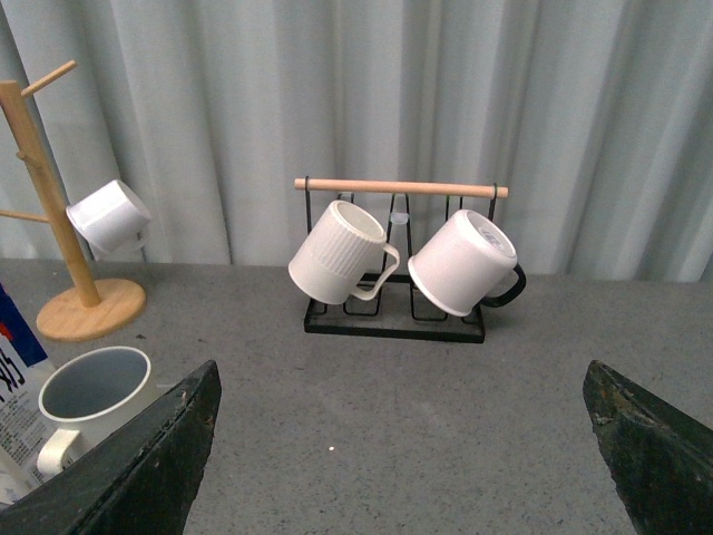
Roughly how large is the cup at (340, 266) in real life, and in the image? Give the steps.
Actual size ≈ 11.5 cm
Edge pixels: (318, 300), (374, 219)
Apparent size = √((374 - 318)² + (300 - 219)²) = 98 px
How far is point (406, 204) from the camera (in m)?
0.556
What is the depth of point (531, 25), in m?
0.548
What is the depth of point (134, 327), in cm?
57.3
